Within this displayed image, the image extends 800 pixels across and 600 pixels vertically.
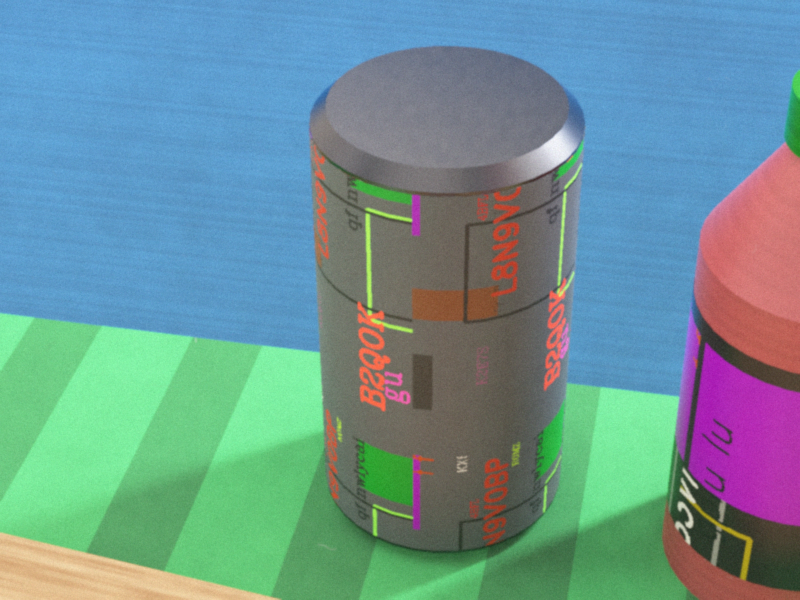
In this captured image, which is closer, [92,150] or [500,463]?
[500,463]

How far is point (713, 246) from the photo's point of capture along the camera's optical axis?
1.209ft

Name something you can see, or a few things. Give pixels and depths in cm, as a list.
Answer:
- can (445, 291): 37.2 cm

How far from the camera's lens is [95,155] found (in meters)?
0.794

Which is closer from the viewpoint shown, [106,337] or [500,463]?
[500,463]

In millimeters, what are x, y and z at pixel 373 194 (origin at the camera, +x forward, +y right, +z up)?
(361, -6, 24)

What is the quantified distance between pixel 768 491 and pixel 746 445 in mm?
13

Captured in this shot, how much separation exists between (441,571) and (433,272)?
0.316 feet

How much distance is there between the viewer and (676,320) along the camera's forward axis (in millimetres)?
782

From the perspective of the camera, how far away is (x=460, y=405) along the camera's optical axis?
39.3 cm

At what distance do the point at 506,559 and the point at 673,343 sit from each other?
0.382 m

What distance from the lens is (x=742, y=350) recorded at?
1.195 ft

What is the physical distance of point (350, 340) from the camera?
39.3 centimetres

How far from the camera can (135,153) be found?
788 mm

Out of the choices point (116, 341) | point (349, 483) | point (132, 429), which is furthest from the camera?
point (116, 341)

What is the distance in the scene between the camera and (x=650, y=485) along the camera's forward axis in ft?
1.476

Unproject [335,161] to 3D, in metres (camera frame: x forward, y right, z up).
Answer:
(0.366, -0.015, 0.032)

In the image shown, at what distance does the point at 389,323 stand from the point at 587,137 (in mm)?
370
